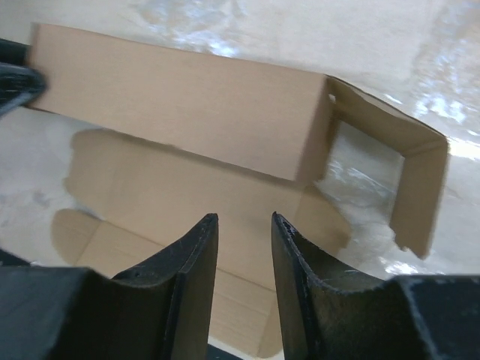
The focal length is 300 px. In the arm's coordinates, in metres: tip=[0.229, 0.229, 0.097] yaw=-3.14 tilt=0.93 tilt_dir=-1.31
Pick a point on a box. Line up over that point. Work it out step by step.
Box: at (244, 129)
Where the gripper would land: (279, 209)
Gap right in the image: about 0.006 m (measured in the arm's xy plane; from this camera angle, the point appears left of the landing spot)
Gap up in the image: about 0.042 m
Image right, in the arm's axes = (cos(yaw), sin(yaw)) = (cos(-3.14), sin(-3.14)) = (-1.000, -0.002)
Image up, in the arm's axes = (-sin(yaw), cos(yaw)) = (0.002, -1.000)
Move = gap right * image right + gap up * image up = 0.006 * (-1.000, -0.002) + 0.042 * (0.002, -1.000) = (-0.006, -0.042) m
New position = tip + move = (0.229, 0.229) + (-0.006, -0.042) = (0.223, 0.187) m
Distance to move = sqrt((-0.006)^2 + (-0.042)^2) = 0.042 m
Lined up already (within 0.02 m)? 0.042 >= 0.02, so no
